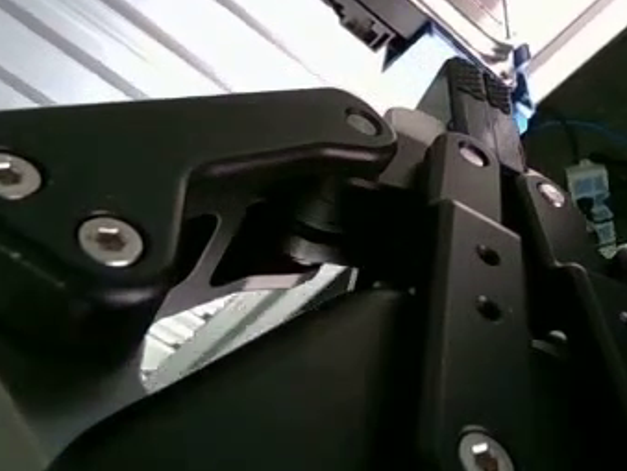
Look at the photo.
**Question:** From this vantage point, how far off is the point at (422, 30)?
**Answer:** 191 millimeters

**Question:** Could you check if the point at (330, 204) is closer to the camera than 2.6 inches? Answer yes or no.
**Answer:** no

